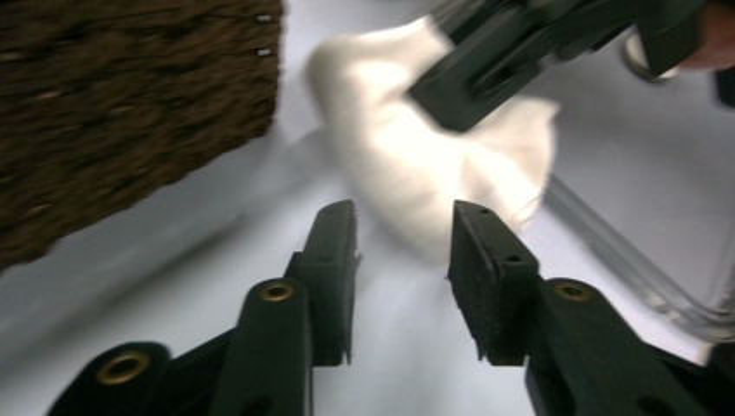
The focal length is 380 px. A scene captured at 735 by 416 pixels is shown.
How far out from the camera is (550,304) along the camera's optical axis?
62 mm

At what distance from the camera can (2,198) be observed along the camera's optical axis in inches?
3.36

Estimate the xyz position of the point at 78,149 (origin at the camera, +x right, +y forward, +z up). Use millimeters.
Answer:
(-70, 90, 14)

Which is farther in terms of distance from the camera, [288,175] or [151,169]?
[288,175]

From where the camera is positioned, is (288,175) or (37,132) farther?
(288,175)

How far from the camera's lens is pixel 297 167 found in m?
0.142

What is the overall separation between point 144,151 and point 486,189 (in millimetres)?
100

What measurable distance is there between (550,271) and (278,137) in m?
0.120

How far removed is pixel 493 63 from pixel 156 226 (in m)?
0.112

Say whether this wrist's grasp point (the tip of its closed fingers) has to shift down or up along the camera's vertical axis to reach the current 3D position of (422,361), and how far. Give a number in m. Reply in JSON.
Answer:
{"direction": "down", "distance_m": 0.044}

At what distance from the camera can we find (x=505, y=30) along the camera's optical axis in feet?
0.320

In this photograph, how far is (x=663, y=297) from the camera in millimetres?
156

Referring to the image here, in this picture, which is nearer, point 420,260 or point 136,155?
point 136,155

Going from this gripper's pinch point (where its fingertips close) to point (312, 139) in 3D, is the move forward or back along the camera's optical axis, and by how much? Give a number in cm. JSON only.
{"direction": "forward", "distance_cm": 3.5}

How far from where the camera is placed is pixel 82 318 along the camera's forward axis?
10.5 centimetres

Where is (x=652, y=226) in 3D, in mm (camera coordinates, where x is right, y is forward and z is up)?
(134, 175, -9)

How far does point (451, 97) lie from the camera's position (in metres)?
0.113

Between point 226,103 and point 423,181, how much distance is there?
0.212 feet

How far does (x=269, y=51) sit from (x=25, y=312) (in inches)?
3.89

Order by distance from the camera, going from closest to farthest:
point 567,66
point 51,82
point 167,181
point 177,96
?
1. point 51,82
2. point 177,96
3. point 167,181
4. point 567,66

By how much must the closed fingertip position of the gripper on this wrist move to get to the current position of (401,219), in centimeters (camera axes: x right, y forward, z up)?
(0.1, 0.6, 0.4)

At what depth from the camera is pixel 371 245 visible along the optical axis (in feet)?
0.449

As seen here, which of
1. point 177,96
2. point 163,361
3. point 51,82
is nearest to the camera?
point 163,361

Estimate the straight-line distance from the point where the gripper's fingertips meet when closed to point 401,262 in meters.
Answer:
0.027

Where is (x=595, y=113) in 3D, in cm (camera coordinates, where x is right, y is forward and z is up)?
(12.1, 19.9, 5.0)

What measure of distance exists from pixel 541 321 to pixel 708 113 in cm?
25.2

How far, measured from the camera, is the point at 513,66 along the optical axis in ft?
0.331
